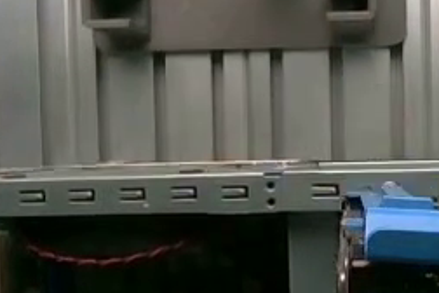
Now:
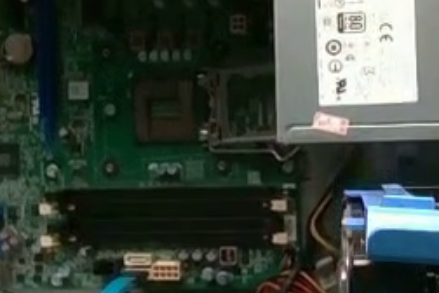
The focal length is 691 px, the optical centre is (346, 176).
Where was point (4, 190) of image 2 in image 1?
out of view
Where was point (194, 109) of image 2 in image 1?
out of view
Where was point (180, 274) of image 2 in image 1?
out of view
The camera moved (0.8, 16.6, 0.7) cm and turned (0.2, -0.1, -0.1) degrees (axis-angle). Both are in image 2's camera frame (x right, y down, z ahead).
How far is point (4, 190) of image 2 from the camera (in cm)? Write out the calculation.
Same point in image 1: out of view, so can't triangulate
Estimated depth: about 45.2 cm
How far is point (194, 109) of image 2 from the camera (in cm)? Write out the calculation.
Same point in image 1: out of view, so can't triangulate
Estimated depth: about 44.1 cm
